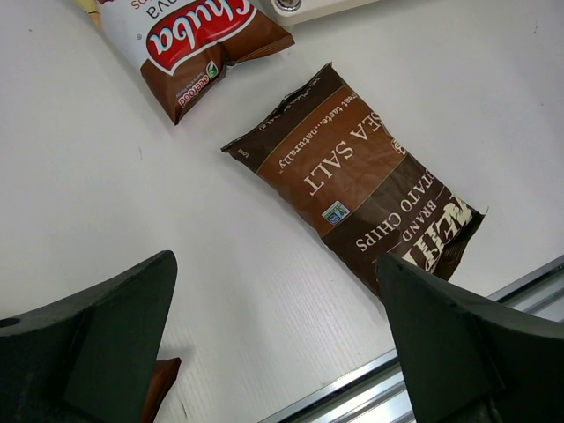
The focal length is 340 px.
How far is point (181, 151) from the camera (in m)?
0.399
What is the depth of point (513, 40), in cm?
49.8
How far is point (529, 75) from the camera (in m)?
0.487
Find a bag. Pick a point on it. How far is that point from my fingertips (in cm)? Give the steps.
Where the fingertips would meet: pixel (278, 259), depth ≈ 14.9 cm
Bag: pixel (323, 150), depth ≈ 34.6 cm
Forward = object depth - fingertip depth = 34.6 - 14.9 = 19.7 cm
Right of the fingertips ≈ 4.3 cm
Down from the fingertips ≈ -8.4 cm
Distance = sqrt(forward^2 + right^2 + down^2) = sqrt(19.7^2 + 4.3^2 + (-8.4)^2) = 21.8 cm
